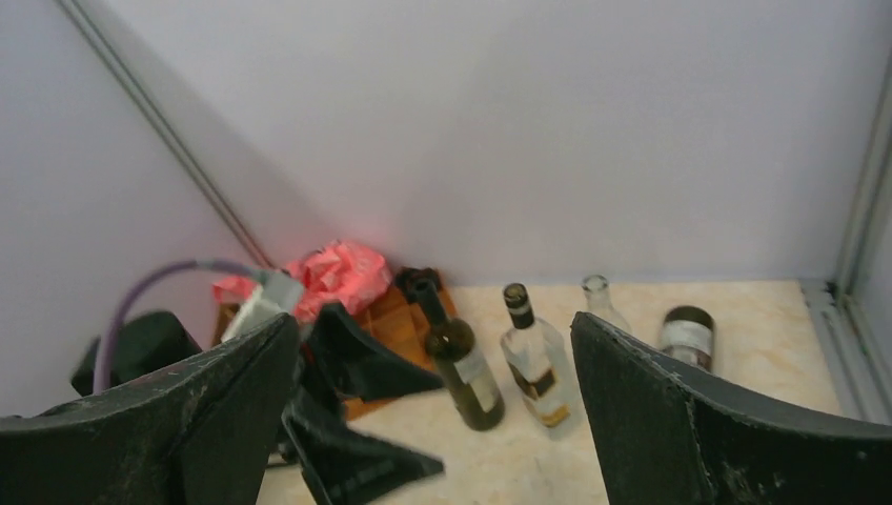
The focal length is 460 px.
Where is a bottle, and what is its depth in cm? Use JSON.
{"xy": [450, 342], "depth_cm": 61.3}
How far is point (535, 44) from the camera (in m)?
0.651
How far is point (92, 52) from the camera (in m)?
0.852
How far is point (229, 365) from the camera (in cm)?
9.9
